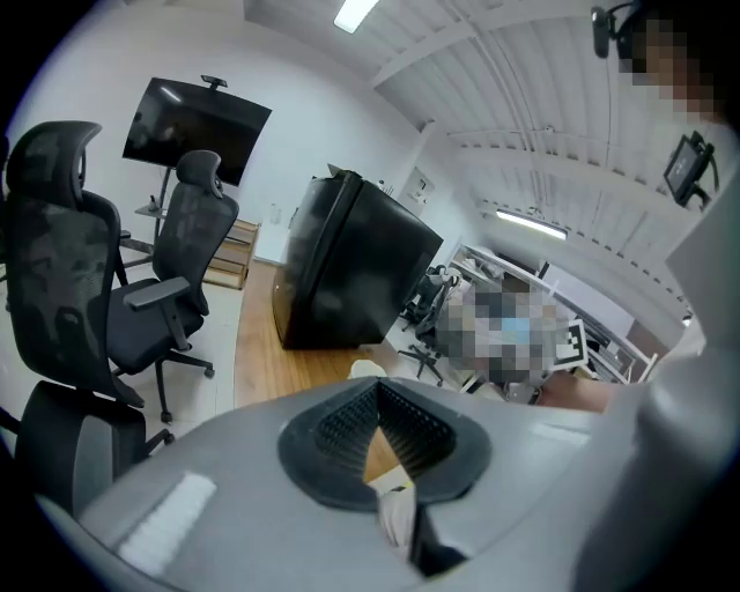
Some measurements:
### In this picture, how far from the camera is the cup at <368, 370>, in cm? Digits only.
45.6

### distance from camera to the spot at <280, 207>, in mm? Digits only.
1614

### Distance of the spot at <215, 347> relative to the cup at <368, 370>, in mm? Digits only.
1227

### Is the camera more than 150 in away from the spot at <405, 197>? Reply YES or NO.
NO

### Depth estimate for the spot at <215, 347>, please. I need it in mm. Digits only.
964

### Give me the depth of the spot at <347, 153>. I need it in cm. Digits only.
162.8

